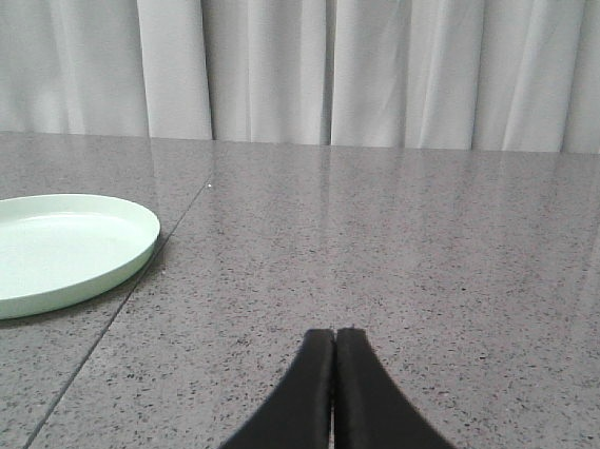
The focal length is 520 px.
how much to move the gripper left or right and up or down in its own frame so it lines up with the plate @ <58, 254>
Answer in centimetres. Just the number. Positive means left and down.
21, 9
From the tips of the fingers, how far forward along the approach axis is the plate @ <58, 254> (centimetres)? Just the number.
27
